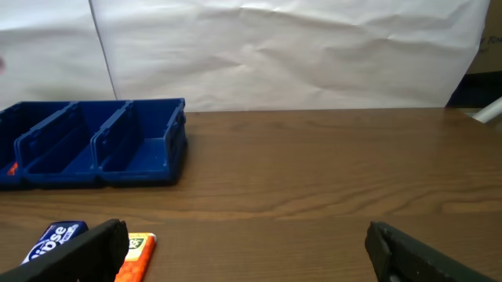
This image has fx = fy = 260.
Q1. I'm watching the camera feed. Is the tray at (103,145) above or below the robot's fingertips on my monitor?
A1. Above

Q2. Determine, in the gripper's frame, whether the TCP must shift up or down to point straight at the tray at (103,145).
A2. Down

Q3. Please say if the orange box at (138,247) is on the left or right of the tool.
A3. Left

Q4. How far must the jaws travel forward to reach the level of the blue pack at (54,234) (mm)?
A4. 110 mm

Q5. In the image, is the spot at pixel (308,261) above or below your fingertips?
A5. Below

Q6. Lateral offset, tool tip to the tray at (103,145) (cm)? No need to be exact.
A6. Left 21 cm

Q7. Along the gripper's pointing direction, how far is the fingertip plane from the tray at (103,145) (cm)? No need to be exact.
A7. 23 cm

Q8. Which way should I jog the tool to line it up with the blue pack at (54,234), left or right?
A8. Left

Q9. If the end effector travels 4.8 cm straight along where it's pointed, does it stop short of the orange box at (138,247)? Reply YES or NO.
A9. YES

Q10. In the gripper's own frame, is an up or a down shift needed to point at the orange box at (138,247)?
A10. Down

